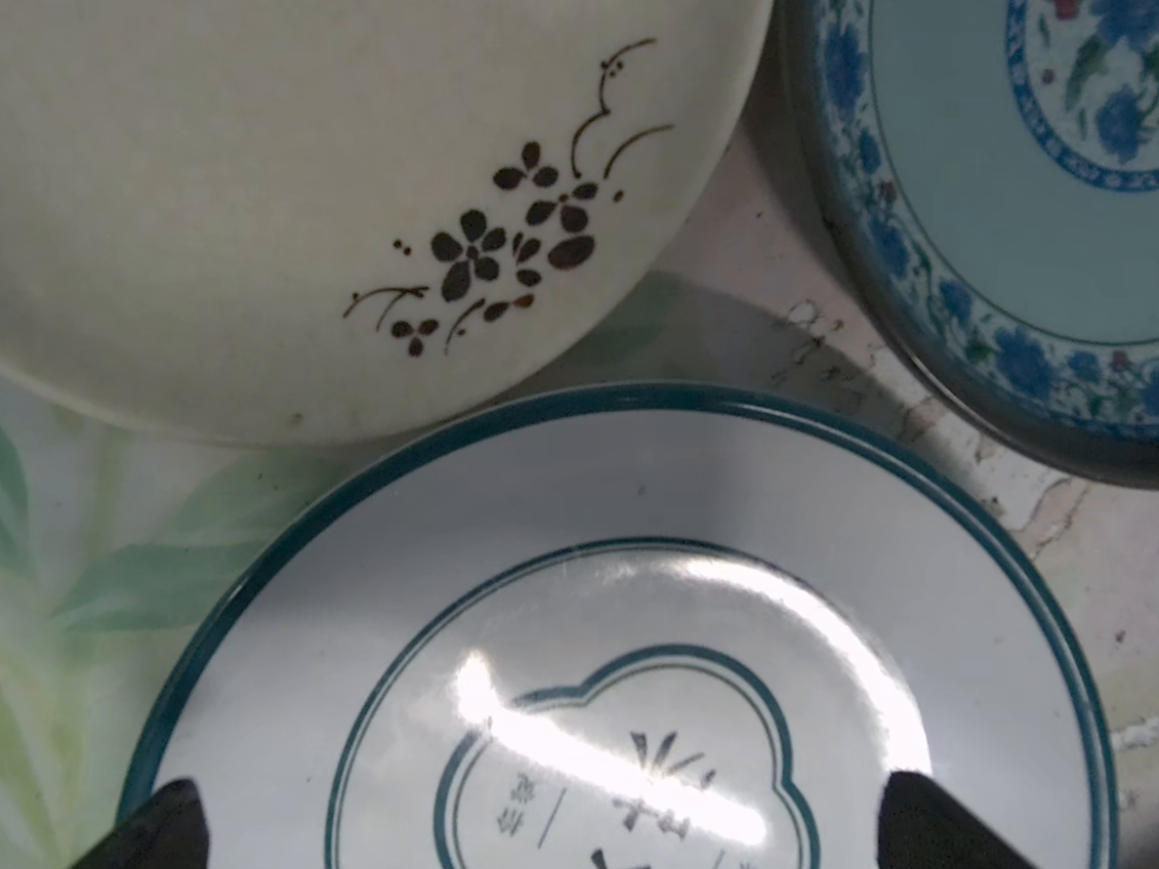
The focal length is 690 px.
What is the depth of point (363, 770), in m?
0.13
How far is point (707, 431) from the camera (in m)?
0.12
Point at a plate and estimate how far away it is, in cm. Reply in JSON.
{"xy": [541, 716], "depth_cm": 13.4}
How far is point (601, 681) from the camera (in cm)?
13.5
